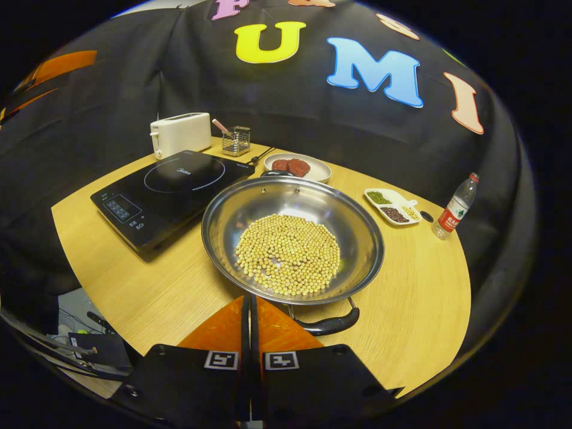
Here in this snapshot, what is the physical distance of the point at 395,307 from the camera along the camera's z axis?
9.60 inches

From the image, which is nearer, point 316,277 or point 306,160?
point 316,277

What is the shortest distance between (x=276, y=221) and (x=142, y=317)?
0.28 m

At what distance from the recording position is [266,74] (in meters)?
0.58

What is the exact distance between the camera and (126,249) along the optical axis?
9.42 inches

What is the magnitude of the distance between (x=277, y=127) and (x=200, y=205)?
0.60 meters

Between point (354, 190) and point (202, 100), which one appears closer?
point (354, 190)

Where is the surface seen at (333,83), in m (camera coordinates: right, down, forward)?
(0.207, -0.538, 0.533)

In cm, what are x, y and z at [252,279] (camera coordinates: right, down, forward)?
(-4.2, 9.9, 24.0)

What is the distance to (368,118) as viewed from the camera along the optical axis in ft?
1.87

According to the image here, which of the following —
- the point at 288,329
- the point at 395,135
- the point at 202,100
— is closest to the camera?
the point at 288,329

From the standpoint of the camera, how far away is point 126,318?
148mm

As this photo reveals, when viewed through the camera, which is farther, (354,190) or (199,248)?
(354,190)

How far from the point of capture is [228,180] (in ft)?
1.25

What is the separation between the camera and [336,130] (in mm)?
652

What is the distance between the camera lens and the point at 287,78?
1.894 ft

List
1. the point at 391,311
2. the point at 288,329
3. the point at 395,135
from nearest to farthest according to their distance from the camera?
the point at 288,329
the point at 391,311
the point at 395,135

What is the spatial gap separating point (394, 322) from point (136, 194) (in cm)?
53.8

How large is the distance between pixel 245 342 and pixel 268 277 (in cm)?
17.4

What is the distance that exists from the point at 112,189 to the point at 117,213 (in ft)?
0.39

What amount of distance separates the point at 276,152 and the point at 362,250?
59.7 centimetres

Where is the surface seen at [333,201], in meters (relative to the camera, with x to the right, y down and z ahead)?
(0.089, -0.027, 0.351)

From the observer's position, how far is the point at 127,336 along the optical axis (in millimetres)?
128
